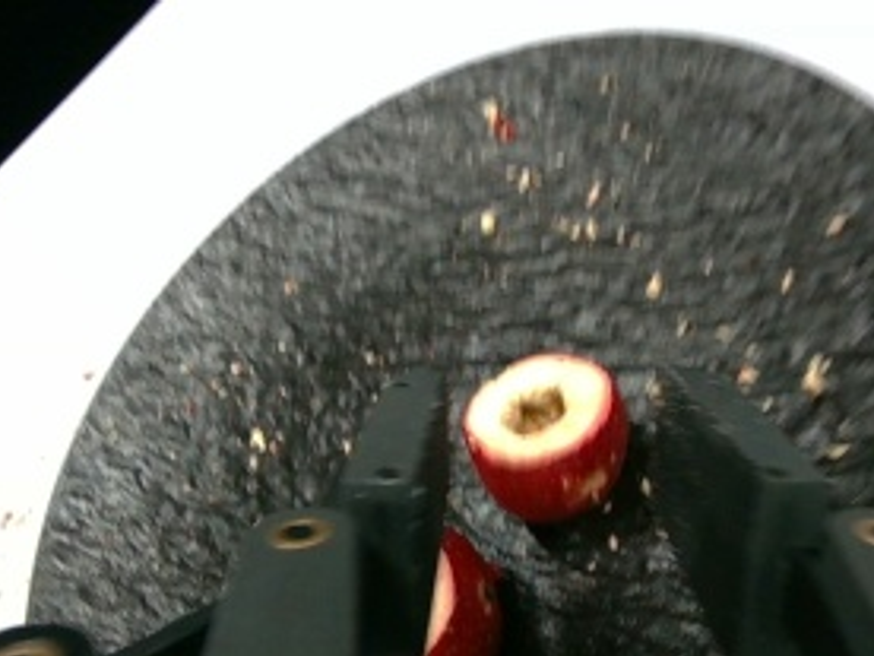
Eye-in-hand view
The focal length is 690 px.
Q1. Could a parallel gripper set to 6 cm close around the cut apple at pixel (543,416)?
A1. Yes.

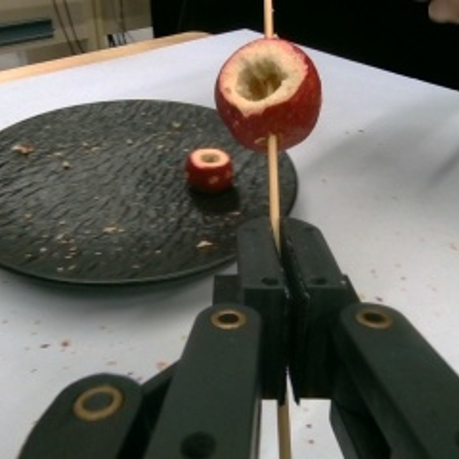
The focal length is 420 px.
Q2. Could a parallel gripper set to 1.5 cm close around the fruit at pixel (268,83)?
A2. No.

